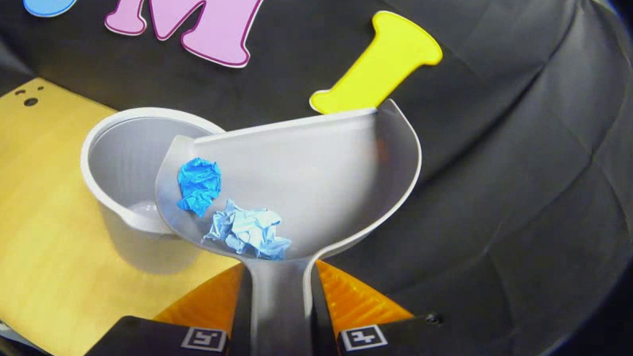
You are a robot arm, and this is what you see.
Query: Which one is deeper in the image, point (326, 79) or point (420, 237)? Answer in a sentence.
Result: Point (420, 237) sits farther back.
Query: Check if point (477, 207) is closer to camera than point (474, 46).
Result: No.
Query: Which has the larger distance to the camera, point (196, 295) or point (420, 265)? Answer in a sentence.
Result: My answer is point (420, 265).
Query: How far is point (420, 237) away from point (477, 207)? Answer in a sentence.
Result: The distance is about 172 millimeters.
